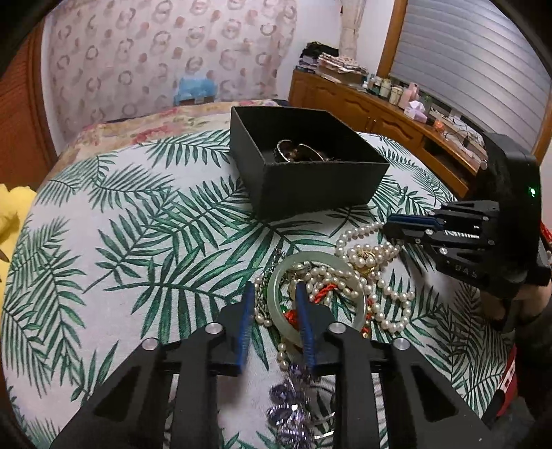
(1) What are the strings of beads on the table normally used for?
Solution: Wearing as jewellery
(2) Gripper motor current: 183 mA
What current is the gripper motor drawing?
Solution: 183 mA
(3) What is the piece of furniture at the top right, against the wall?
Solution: A wooden dresser
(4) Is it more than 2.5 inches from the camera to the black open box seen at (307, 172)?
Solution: Yes
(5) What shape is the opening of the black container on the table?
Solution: The opening of the black container is rectangular.
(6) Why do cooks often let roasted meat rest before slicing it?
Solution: Resting helps the meat hold on to its juices when it is cut.
